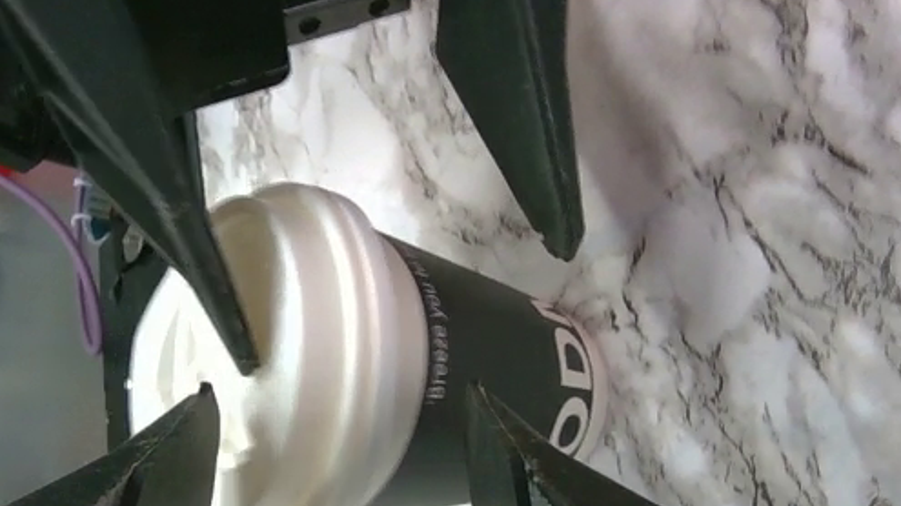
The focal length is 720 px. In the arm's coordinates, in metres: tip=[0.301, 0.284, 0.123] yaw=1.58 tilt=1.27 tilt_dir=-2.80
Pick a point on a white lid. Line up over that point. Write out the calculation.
White lid: at (317, 425)
Where the gripper would land: (339, 413)
Error right in the picture: about 0.005 m, ignoring height (the point only appears left of the landing spot because of the viewpoint)
Error up in the picture: about -0.004 m
Picture right, in the arm's axes = (cos(yaw), sin(yaw)) = (cos(1.58), sin(1.58)) = (-0.009, 1.000)
Picture up, in the arm's axes = (-sin(yaw), cos(yaw)) = (-1.000, -0.009)
Move = error right * picture right + error up * picture up = 0.005 * (-0.009, 1.000) + (-0.004) * (-1.000, -0.009) = (0.004, 0.005) m
Goal = tip + move = (0.301, 0.284) + (0.004, 0.005) = (0.305, 0.289) m
Length of the move = sqrt(0.004^2 + 0.005^2) = 0.006 m
Lined up to begin with (within 0.02 m)? 0.006 < 0.02, so yes
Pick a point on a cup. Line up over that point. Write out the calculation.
Cup: at (374, 332)
Where the gripper would land: (339, 413)
Error right in the picture: about 0.015 m
Error up in the picture: about 0.014 m
Picture right, in the arm's axes = (cos(yaw), sin(yaw)) = (cos(1.58), sin(1.58)) = (-0.009, 1.000)
Picture up, in the arm's axes = (-sin(yaw), cos(yaw)) = (-1.000, -0.009)
Move = error right * picture right + error up * picture up = 0.015 * (-0.009, 1.000) + 0.014 * (-1.000, -0.009) = (-0.014, 0.015) m
Goal = tip + move = (0.301, 0.284) + (-0.014, 0.015) = (0.287, 0.299) m
Length of the move = sqrt((-0.014)^2 + 0.015^2) = 0.021 m
Lined up to begin with (within 0.02 m)? 0.021 >= 0.02, so no
